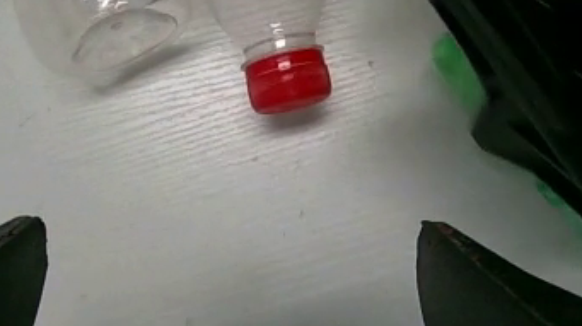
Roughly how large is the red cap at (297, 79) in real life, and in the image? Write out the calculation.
Physical size ≈ 3.1 cm
Endpoints: (248, 90), (329, 72)
Size in the image = √((329 - 248)² + (90 - 72)²) = 83 px
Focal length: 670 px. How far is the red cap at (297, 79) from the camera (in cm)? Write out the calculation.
Depth = focal length · physical size / size in the image = 670 · 3.1 / 83 = 25.0 cm
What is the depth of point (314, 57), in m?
0.26
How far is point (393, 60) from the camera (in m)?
0.29
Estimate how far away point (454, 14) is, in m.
0.16
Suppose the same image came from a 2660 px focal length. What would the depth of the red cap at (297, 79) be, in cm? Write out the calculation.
Depth = focal length · physical size / size in the image = 2660 · 3.1 / 83 = 99.3 cm
